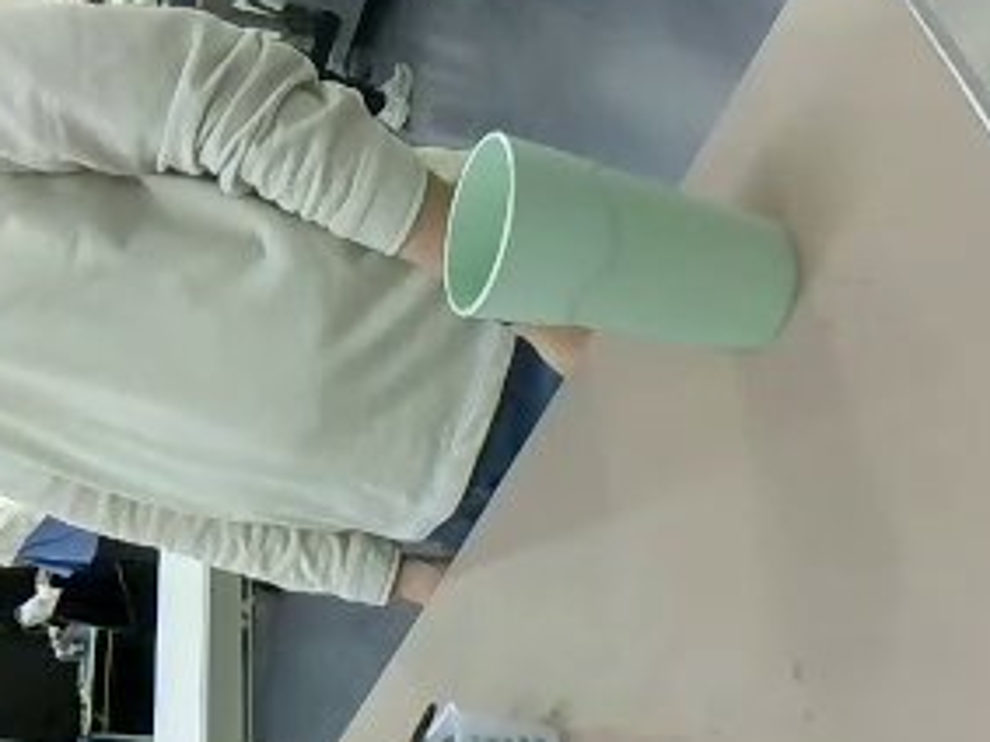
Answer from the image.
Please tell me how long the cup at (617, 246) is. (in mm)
172 mm
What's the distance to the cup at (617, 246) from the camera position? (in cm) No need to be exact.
56 cm
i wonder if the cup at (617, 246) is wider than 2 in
Yes
